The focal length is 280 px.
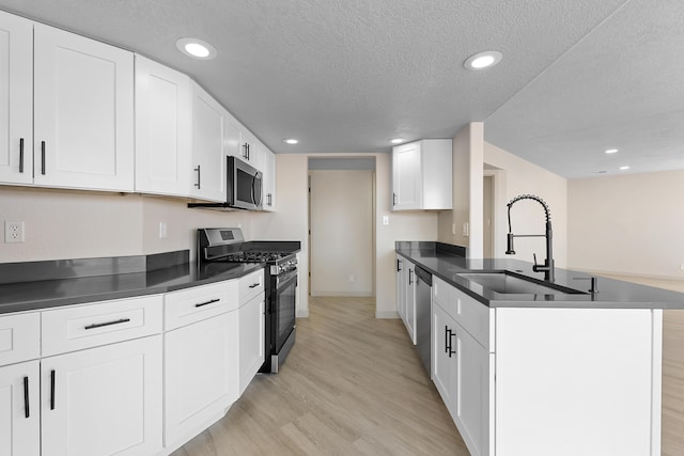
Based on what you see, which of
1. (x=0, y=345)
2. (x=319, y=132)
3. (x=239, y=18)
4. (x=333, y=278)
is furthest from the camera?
(x=333, y=278)

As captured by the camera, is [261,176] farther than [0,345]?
Yes

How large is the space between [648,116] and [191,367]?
4.71 metres

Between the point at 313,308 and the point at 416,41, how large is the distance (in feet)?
11.6

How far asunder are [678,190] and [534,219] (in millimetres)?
3424

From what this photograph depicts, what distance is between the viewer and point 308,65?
1662 millimetres

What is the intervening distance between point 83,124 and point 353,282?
4.02 m

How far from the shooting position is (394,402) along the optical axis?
6.25 ft

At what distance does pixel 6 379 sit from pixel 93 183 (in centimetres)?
90

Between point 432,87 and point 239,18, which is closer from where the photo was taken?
point 239,18

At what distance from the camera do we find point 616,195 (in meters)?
6.02

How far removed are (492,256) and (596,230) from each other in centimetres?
348

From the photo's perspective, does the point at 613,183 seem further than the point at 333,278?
Yes

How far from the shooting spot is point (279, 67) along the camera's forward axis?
5.54 feet

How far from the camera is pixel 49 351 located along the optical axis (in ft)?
3.58

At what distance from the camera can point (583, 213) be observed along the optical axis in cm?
610

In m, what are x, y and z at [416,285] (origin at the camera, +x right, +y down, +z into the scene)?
(0.68, 0.53, 2.52)

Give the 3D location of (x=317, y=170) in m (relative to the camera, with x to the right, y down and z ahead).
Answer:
(-0.42, -1.00, 4.82)

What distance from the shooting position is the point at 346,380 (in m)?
2.18

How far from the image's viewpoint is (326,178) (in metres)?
4.85

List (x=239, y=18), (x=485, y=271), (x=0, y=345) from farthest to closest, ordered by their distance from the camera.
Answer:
(x=485, y=271)
(x=239, y=18)
(x=0, y=345)

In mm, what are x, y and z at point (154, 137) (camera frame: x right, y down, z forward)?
(-1109, -537, 1640)

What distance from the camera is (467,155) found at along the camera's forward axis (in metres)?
2.65
